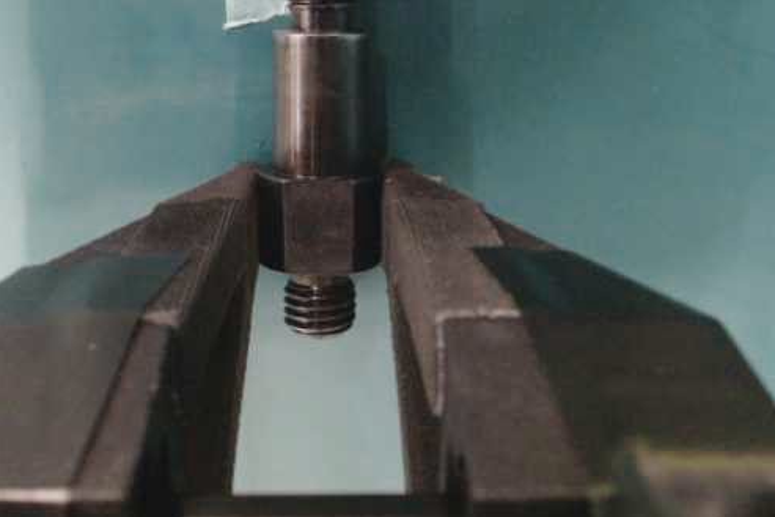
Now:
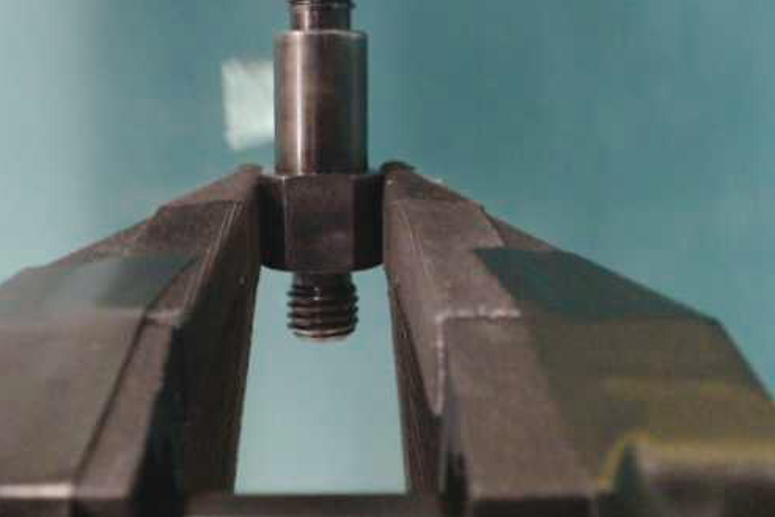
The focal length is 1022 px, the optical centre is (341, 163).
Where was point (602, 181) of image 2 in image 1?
[733, 86]
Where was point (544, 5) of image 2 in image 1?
out of view
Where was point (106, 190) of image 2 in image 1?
[30, 86]
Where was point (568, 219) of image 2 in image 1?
[678, 137]
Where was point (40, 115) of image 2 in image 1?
out of view
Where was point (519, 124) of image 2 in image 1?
[624, 4]
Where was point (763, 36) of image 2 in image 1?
out of view
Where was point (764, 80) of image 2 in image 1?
out of view
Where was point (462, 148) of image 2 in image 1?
[540, 36]
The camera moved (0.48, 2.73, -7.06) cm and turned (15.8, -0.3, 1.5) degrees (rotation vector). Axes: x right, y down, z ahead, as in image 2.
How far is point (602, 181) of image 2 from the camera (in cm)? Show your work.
In image 1: (733, 86)
Lens distortion: small
With the camera's turn undone = (733, 86) rotated by (-15.8, 0.3, -1.5) degrees = (747, 360)
Disparity in y = 360 - 181 = 179 px
Pixels from centre = 360 - 163 = 197 px
Depth = (focal length · move down - pixels from centre · move ahead) / disparity = (1022 · 2.73 - 197 · (-7.06)) / 179 = (2790.06 - (-1390.82)) / 179 = 4180.88 / 179 = 23.4 cm
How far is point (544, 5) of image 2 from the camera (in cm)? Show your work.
In image 1: out of view, so can't triangulate
Depth by eye ≈ 23.1 cm
